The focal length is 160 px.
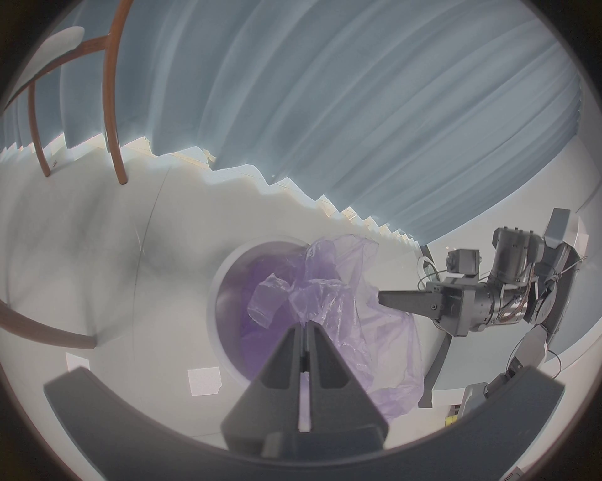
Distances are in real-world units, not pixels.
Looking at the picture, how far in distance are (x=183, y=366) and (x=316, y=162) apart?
728mm

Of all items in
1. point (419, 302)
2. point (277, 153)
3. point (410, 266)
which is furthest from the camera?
point (410, 266)

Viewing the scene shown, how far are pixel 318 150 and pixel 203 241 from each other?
494 mm

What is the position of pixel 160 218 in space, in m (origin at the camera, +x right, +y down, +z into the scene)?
(-0.373, -0.062, 0.344)

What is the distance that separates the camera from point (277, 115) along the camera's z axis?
0.41 m

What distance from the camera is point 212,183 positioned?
0.49 meters

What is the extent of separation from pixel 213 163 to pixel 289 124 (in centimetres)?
26.7

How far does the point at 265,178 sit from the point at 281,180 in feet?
0.43

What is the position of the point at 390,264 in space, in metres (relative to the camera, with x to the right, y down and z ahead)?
(0.596, 0.151, 0.990)

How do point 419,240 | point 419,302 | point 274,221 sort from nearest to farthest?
point 419,302 < point 274,221 < point 419,240

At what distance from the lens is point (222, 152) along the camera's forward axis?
0.42 m

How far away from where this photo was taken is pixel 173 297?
29.4cm

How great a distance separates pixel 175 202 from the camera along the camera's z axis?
0.39 m

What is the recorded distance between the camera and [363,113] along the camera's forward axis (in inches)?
16.51

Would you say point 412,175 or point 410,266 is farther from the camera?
point 410,266

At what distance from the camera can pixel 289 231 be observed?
610mm

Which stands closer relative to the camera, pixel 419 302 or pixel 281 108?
pixel 419 302

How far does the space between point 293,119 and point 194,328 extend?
23.79 inches

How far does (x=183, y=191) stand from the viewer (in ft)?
1.37

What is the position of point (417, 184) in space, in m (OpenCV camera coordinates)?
(0.625, -0.307, 0.732)

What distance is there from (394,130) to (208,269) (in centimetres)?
69.2

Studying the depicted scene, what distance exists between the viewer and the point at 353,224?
0.91 m

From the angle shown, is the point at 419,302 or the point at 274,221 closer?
the point at 419,302
